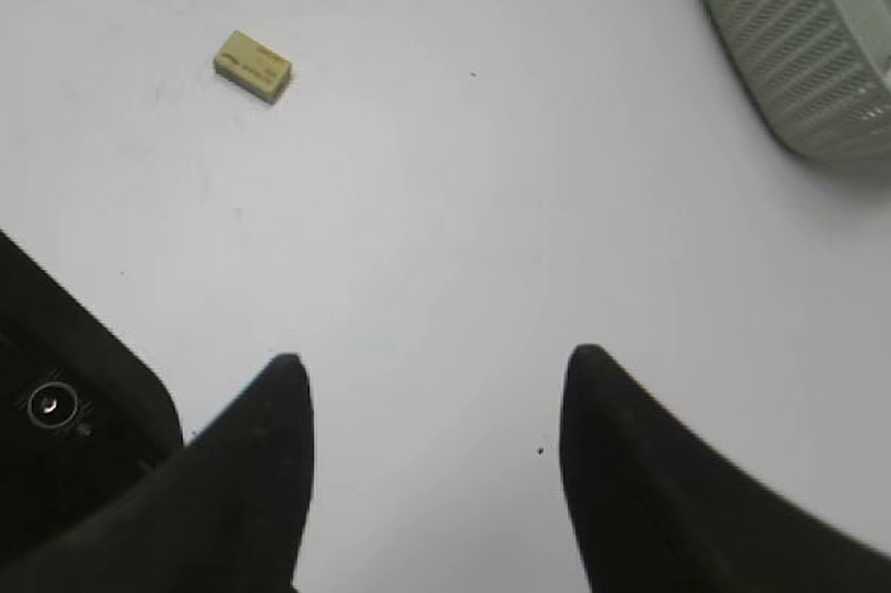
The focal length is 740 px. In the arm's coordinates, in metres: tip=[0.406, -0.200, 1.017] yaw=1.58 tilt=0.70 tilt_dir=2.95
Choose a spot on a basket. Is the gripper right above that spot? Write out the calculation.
Basket: at (808, 39)
Where the gripper would land: (349, 437)
Gap right in the image: about 0.219 m
Gap up in the image: about 0.190 m
Image right, in the arm's axes = (cos(yaw), sin(yaw)) = (cos(1.58), sin(1.58)) = (-0.009, 1.000)
Image up, in the arm's axes = (-sin(yaw), cos(yaw)) = (-1.000, -0.009)
Move = gap right * image right + gap up * image up = 0.219 * (-0.009, 1.000) + 0.190 * (-1.000, -0.009) = (-0.192, 0.217) m
Goal = tip + move = (0.406, -0.200) + (-0.192, 0.217) = (0.214, 0.017) m
Distance to move = sqrt((-0.192)^2 + 0.217^2) = 0.290 m
Lined up (within 0.02 m)? 0.290 >= 0.02, so no
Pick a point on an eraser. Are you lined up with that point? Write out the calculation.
Eraser: at (254, 68)
Where the gripper would land: (349, 437)
Gap right in the image: about -0.051 m
Gap up in the image: about 0.175 m
Image right, in the arm's axes = (cos(yaw), sin(yaw)) = (cos(1.58), sin(1.58)) = (-0.009, 1.000)
Image up, in the arm's axes = (-sin(yaw), cos(yaw)) = (-1.000, -0.009)
Move = gap right * image right + gap up * image up = -0.051 * (-0.009, 1.000) + 0.175 * (-1.000, -0.009) = (-0.175, -0.053) m
Goal = tip + move = (0.406, -0.200) + (-0.175, -0.053) = (0.231, -0.253) m
Distance to move = sqrt((-0.175)^2 + (-0.053)^2) = 0.183 m
Lined up (within 0.02 m)? 0.183 >= 0.02, so no
